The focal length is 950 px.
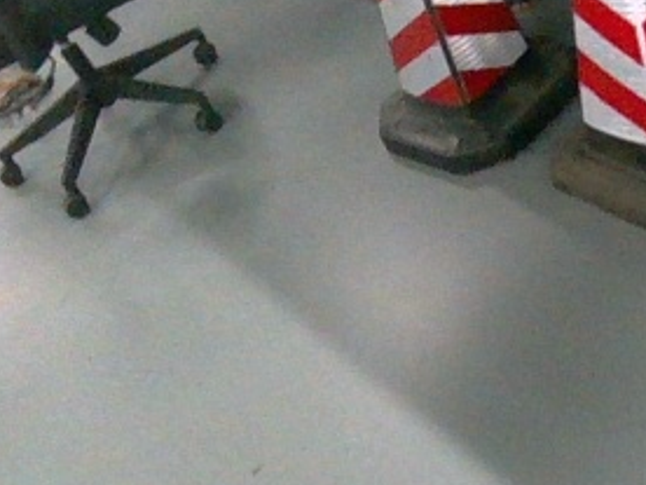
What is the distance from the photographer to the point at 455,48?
5.821 feet

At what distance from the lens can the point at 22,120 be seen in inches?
116.49

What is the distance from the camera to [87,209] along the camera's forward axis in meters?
2.367

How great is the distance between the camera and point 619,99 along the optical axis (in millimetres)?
1510

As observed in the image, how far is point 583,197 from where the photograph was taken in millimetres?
1626

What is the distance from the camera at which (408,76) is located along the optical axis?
6.226ft

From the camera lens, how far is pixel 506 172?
179.0 centimetres

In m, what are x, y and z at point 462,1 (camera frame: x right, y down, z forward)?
(0.259, -0.443, 1.759)

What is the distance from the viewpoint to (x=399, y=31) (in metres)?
1.845

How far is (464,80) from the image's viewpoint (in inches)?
70.80

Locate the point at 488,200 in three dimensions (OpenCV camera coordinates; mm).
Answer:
(309, -80, 1753)
